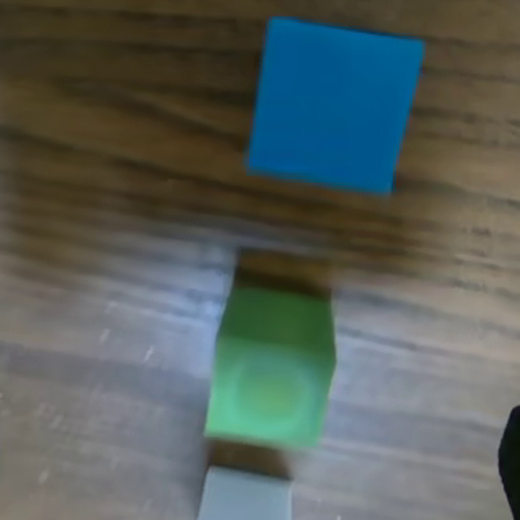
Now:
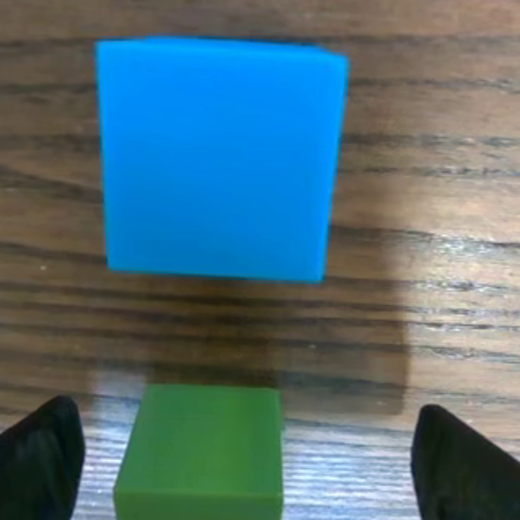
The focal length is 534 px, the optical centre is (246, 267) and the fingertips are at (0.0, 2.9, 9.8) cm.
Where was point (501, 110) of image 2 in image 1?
out of view
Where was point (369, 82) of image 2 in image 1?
[429, 70]
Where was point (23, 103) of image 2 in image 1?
[176, 60]
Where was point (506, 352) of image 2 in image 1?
[509, 290]
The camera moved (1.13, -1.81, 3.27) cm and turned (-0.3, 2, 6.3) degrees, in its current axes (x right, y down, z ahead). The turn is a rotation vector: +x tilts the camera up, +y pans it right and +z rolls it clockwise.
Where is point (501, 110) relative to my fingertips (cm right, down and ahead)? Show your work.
In image 1: out of view, so can't triangulate
Depth by eye ≈ 8.2 cm
Right of the camera = (x - centre x) * depth / focal length = (501 - 246) * 8.2 / 534 = 3.9 cm
Down from the camera = (y - centre y) * depth / focal length = (110 - 267) * 8.2 / 534 = -2.4 cm
From the fingertips = (right, down, depth) - fingertips = (3.9, -2.4, 8.2) - (0.0, 2.9, 9.8) = (3.9, -5.3, -1.6) cm
Between the fingers? no
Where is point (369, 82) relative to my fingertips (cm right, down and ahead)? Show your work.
In image 1: (429, 70)
Lens distortion: small
Corrected for the turn = (429, 70) rotated by (0.3, -2, -6.3) degrees = (386, 51)
Disparity in y = 51 - 82 = -31 px
Pixels from centre = 51 - 267 = -216 px
Depth = (focal length * move down - pixels from centre * move ahead) / disparity = (534 * (-1.81) - (-216) * 3.27) / (-31) = (-966.54 - (-706.32)) / (-31) = -260.22 / (-31) = 8.4 cm
Right of the camera = (x - centre x) * depth / focal length = (369 - 246) * 8.4 / 534 = 1.9 cm
Down from the camera = (y - centre y) * depth / focal length = (82 - 267) * 8.4 / 534 = -2.9 cm
From the fingertips = (right, down, depth) - fingertips = (1.9, -2.9, 8.4) - (0.0, 2.9, 9.8) = (1.9, -5.8, -1.4) cm
Between the fingers? no
